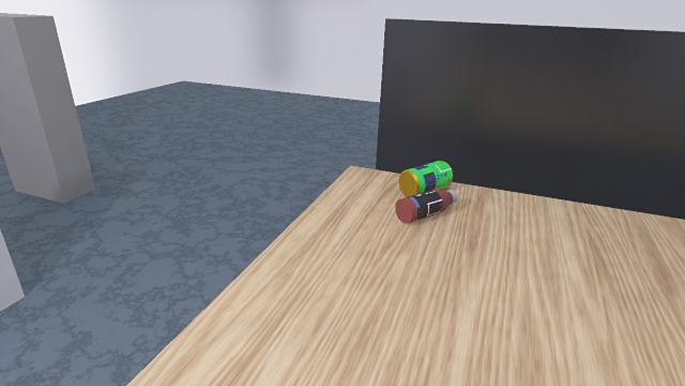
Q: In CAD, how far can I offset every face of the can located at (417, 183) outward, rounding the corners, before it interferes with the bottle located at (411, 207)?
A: Approx. 0.028 metres.
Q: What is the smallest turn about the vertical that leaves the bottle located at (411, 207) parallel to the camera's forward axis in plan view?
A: Approx. 56°.
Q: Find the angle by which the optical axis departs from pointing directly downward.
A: Approx. 65°.
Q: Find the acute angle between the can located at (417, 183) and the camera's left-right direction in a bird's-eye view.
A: Approx. 37°.
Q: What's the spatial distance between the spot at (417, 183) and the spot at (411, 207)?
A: Approx. 0.117 metres.
